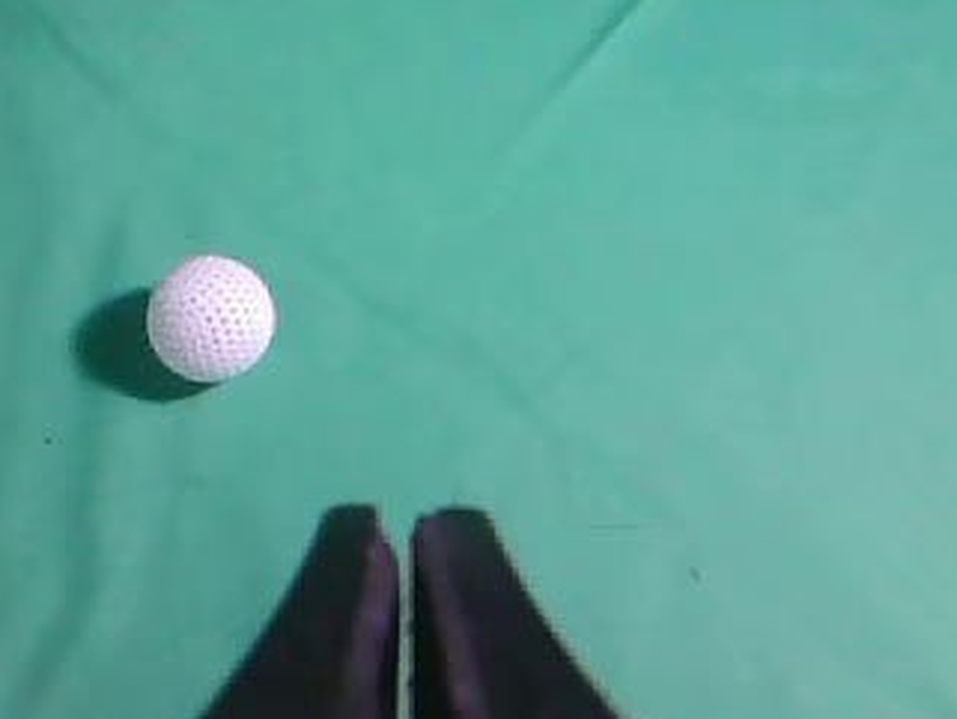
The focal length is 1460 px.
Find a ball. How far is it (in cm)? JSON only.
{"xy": [210, 308], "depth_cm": 45.3}
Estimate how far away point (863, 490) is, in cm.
48.1
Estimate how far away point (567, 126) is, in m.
0.542
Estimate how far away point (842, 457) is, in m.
0.486
